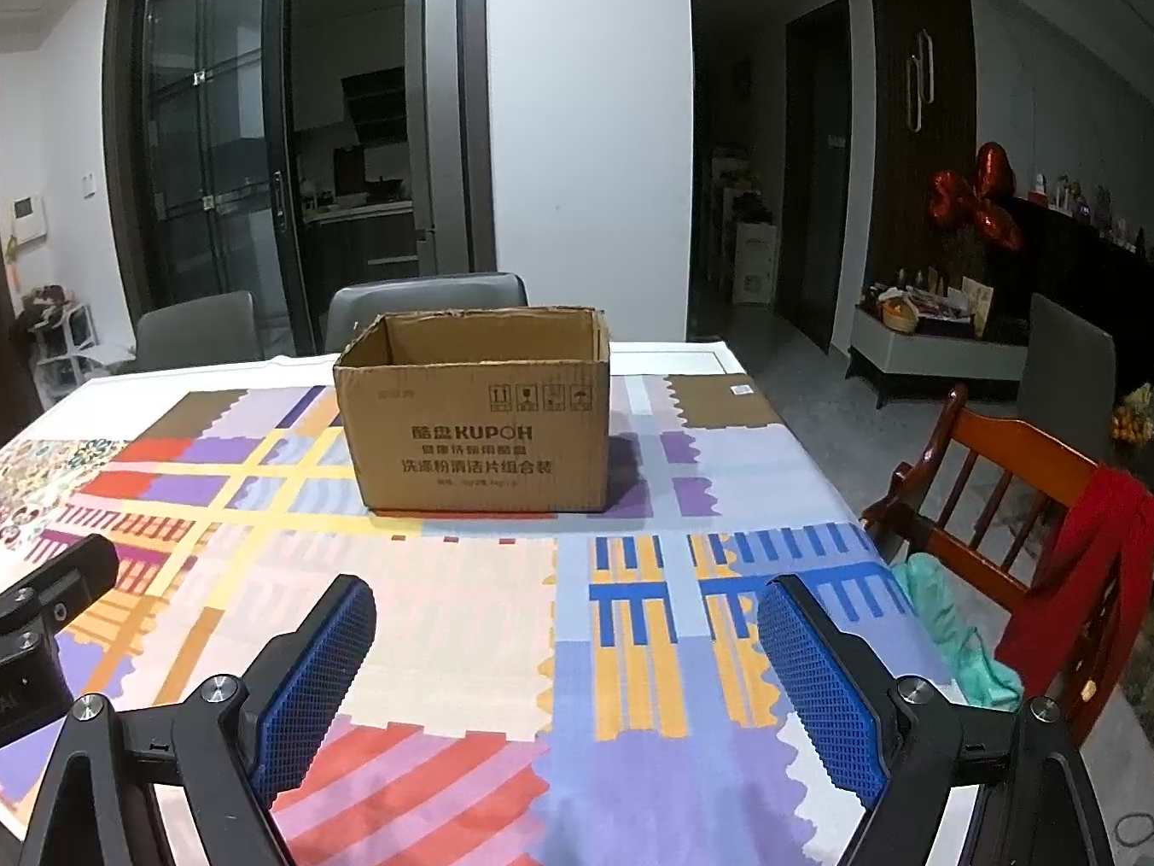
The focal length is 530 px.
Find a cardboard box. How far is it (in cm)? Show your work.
Pixel: (462, 409)
Opposite edges: (340, 409), (608, 409)
Span in pixels = 608 - 340 = 268 px
Real span ~ 22.8 cm
Depth = focal length * real span / span in pixels = 530 * 22.8 / 268 = 45.1 cm
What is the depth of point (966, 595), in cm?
118.5
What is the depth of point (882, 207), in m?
2.06
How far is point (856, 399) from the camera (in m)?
2.28
